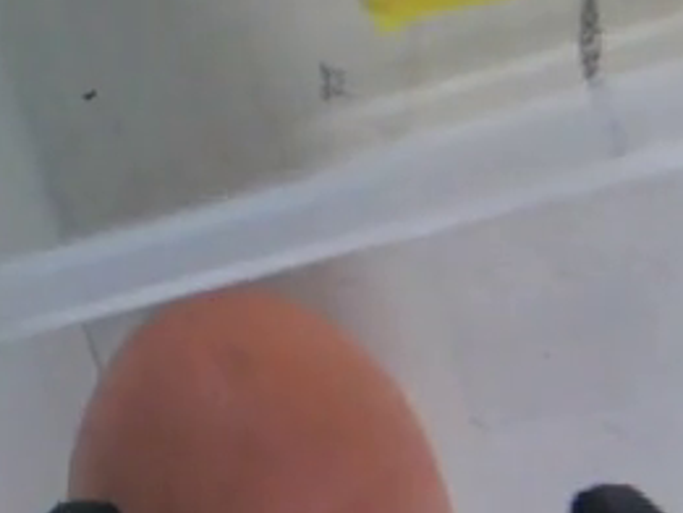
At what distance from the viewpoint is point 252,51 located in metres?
0.160

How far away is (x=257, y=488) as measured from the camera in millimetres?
124

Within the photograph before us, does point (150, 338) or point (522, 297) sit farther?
point (522, 297)

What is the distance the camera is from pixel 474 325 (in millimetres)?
166

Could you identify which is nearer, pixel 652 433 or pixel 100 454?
pixel 100 454

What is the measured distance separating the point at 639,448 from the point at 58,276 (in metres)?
0.079

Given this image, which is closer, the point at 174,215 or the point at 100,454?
the point at 100,454

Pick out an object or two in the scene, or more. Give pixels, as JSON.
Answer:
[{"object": "clear box", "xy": [542, 166]}]

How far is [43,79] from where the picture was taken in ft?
0.536

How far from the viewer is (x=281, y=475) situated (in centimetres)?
12.5

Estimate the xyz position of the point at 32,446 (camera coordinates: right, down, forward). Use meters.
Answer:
(-0.042, 0.026, 0.177)

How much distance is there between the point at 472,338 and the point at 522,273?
0.035ft

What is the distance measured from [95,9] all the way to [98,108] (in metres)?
0.012

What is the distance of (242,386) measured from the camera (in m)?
0.129

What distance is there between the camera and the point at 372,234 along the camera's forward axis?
0.538ft

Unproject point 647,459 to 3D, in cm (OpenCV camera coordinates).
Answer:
(4.0, 2.6, 16.8)

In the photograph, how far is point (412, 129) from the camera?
16.0 cm
